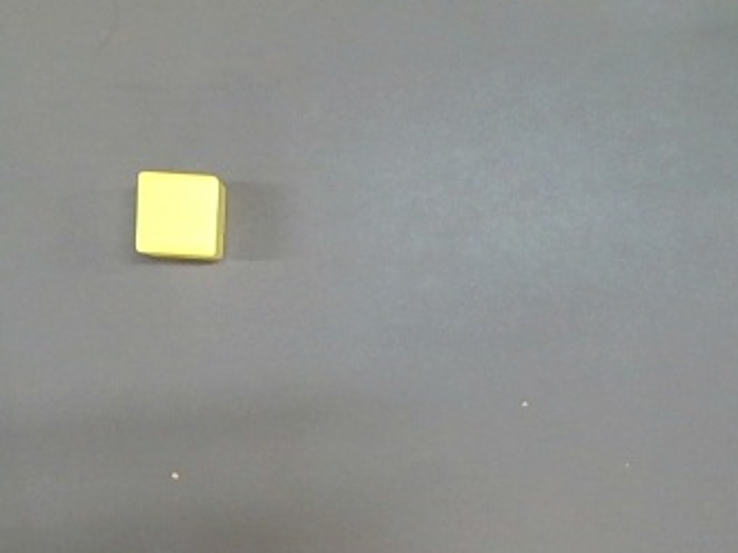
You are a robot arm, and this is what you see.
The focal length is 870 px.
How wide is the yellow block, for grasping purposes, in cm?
Roughly 5.4cm

